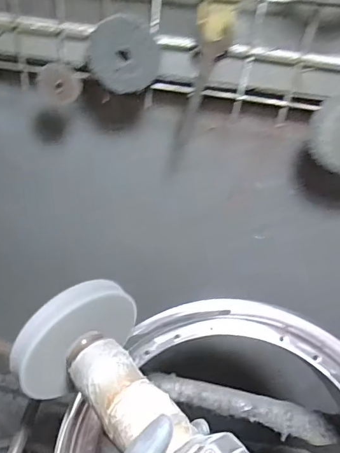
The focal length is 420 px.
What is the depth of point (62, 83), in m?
0.528
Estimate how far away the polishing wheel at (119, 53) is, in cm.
48.9
